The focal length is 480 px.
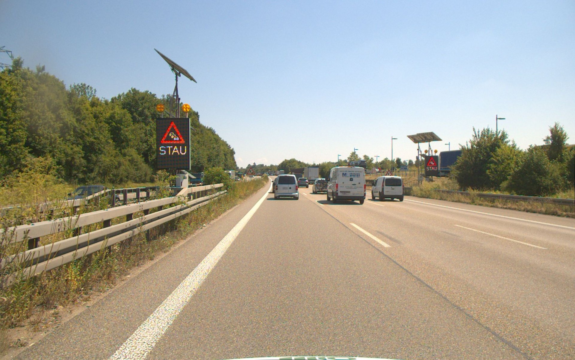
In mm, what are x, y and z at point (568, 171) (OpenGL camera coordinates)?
(18397, 376, -32145)

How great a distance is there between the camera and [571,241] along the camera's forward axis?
12859 mm

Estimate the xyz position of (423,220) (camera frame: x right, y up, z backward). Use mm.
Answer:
(5146, -1639, -18965)

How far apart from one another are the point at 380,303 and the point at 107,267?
13.6 feet

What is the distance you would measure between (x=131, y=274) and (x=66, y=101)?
71.9 m

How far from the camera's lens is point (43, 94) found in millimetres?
62759

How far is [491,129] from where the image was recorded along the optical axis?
149ft

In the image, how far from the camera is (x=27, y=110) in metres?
55.1

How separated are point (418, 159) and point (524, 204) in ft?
98.4

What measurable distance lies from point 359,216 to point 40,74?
199ft

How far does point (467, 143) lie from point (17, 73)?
56.5 m

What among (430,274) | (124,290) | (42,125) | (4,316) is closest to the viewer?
(4,316)

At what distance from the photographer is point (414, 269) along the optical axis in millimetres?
8632

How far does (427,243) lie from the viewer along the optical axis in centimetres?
1212

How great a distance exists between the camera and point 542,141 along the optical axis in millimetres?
37500

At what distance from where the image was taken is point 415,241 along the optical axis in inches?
493

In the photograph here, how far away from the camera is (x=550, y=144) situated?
1468 inches

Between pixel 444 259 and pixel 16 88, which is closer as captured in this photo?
pixel 444 259

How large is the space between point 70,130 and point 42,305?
6341 cm

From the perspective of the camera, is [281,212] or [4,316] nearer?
[4,316]

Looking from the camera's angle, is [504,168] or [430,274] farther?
[504,168]

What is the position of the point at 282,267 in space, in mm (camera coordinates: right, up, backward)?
(-171, -1537, -8629)

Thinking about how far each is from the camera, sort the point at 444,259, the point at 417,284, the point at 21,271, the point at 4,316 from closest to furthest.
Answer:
the point at 4,316, the point at 21,271, the point at 417,284, the point at 444,259
